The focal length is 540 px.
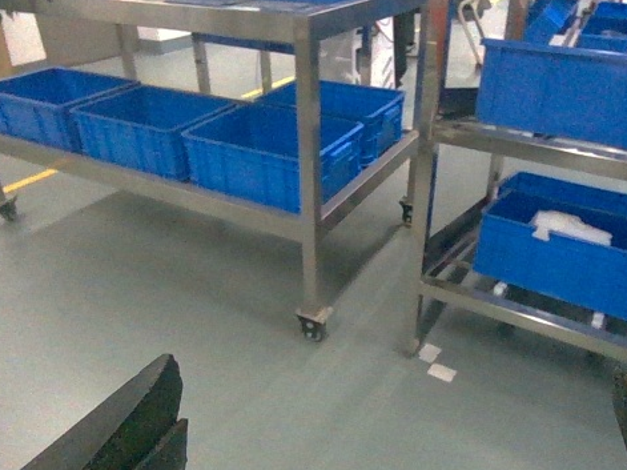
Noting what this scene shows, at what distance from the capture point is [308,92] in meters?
1.179

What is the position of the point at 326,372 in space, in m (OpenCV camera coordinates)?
(0.037, 0.373, 1.461)

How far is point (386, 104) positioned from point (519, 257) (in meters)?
0.774

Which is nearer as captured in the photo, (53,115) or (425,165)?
(425,165)

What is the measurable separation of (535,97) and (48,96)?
1849mm

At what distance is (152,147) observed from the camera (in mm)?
1606

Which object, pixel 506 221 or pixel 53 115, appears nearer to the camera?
pixel 506 221

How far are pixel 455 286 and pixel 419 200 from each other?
0.250 m

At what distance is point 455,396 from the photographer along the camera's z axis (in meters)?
1.363

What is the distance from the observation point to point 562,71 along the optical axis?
1019 millimetres

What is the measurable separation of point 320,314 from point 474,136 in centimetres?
66.7

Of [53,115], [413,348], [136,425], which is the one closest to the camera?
[136,425]

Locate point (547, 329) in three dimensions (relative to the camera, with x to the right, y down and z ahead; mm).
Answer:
(540, 219, 1201)

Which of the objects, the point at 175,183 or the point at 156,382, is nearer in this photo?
the point at 156,382

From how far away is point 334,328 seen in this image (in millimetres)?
1615

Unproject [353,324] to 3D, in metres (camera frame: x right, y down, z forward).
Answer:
(0.122, 0.270, 1.623)

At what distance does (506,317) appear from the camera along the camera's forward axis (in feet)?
4.105

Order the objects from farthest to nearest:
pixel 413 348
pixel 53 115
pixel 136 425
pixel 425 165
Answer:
pixel 53 115 → pixel 413 348 → pixel 425 165 → pixel 136 425

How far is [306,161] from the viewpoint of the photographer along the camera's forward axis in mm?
1276

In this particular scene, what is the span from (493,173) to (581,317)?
0.704 metres

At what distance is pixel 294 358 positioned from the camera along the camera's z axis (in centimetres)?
150.9

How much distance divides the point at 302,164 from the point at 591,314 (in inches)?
31.84

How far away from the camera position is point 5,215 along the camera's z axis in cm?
226.2
